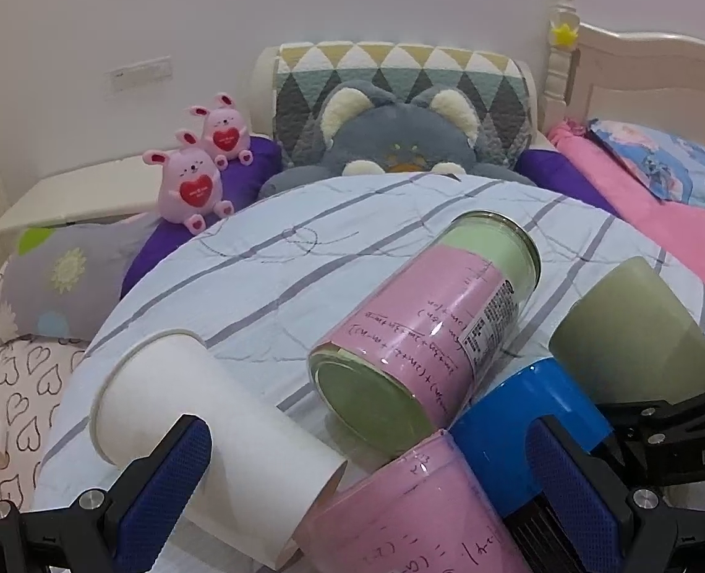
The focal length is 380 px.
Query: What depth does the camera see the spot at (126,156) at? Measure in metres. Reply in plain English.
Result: The spot at (126,156) appears at a camera distance of 1.169 m.
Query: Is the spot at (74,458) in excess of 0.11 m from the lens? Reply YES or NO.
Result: YES
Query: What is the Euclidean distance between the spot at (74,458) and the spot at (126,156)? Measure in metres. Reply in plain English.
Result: The spot at (126,156) lies at a distance from the spot at (74,458) of about 1.351 m.
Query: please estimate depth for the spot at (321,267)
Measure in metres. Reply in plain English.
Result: From where the picture was taken, the spot at (321,267) is about 0.270 m away.
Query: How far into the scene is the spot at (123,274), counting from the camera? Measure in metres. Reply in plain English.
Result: The image puts the spot at (123,274) at a depth of 0.730 m.
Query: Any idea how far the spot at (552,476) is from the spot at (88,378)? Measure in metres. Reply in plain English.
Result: Between the spot at (552,476) and the spot at (88,378), the distance is 0.251 m.
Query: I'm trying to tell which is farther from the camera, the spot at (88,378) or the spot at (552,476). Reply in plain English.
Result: Ranking the spot at (88,378) and the spot at (552,476) by depth, the farther comes out as the spot at (88,378).
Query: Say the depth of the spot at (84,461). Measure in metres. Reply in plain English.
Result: The range from the camera to the spot at (84,461) is 0.154 m.
